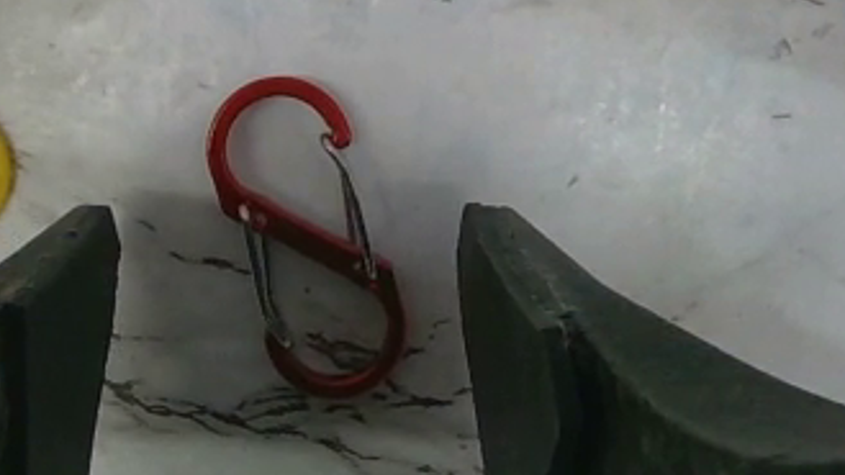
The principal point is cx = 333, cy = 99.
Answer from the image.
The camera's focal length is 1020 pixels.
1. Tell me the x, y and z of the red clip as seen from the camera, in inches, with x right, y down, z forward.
[0.1, 1.0, 6.3]
